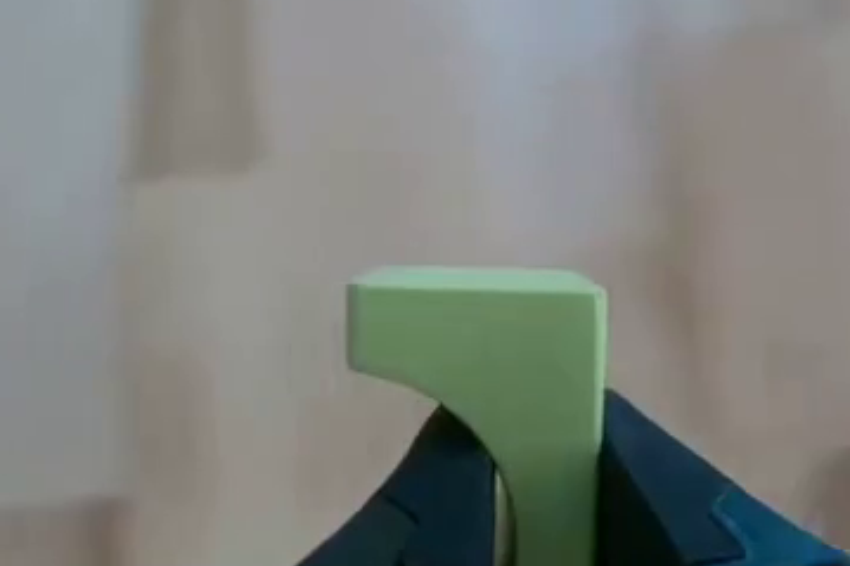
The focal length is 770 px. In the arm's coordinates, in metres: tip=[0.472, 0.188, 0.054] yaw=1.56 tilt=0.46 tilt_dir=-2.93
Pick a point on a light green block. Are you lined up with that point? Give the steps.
Light green block: pixel (479, 330)
Spot straight below the gripper: (537, 406)
Error right in the picture: about -0.005 m
Error up in the picture: about 0.012 m
Picture right, in the arm's axes = (cos(yaw), sin(yaw)) = (cos(1.56), sin(1.56)) = (0.011, 1.000)
Picture up, in the arm's axes = (-sin(yaw), cos(yaw)) = (-1.000, 0.011)
Move = error right * picture right + error up * picture up = -0.005 * (0.011, 1.000) + 0.012 * (-1.000, 0.011) = (-0.012, -0.005) m
New position = tip + move = (0.472, 0.188) + (-0.012, -0.005) = (0.460, 0.183) m
Distance to move = sqrt((-0.012)^2 + (-0.005)^2) = 0.013 m
Lined up (within 0.02 m)? 0.013 < 0.02, so yes
